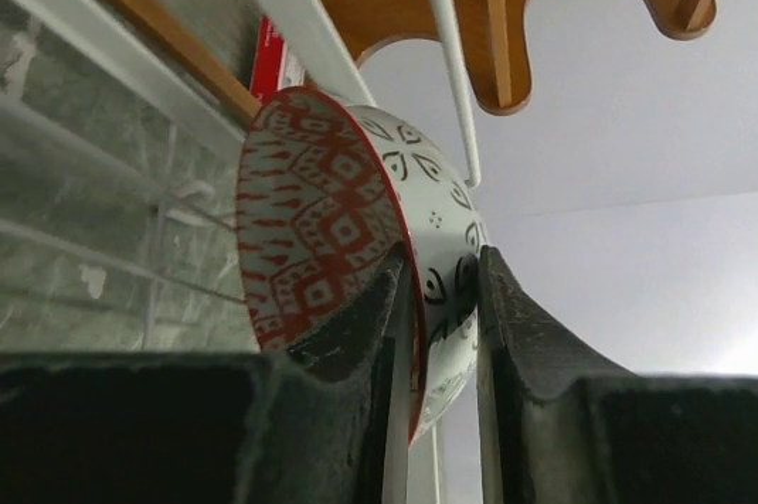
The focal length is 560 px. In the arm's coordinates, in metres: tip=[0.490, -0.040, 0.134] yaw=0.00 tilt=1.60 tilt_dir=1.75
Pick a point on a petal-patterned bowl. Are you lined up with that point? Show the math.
Petal-patterned bowl: at (337, 184)
Where the gripper would land if lowered straight down: (17, 308)
Error right in the image ~ -0.006 m, ignoring height (the point only appears right of the landing spot because of the viewpoint)
Error up in the image ~ 0.032 m
Image right, in the arm's axes = (cos(yaw), sin(yaw)) = (cos(0.00), sin(0.00)) = (1.000, 0.000)
Image up, in the arm's axes = (-sin(yaw), cos(yaw)) = (0.000, 1.000)
Move = error right * image right + error up * image up = -0.006 * (1.000, 0.000) + 0.032 * (0.000, 1.000) = (-0.006, 0.032) m
Goal = tip + move = (0.490, -0.040) + (-0.006, 0.032) = (0.484, -0.008) m
Distance to move = sqrt((-0.006)**2 + 0.032**2) = 0.033 m
Lined up (within 0.02 m)? 0.033 >= 0.02, so no
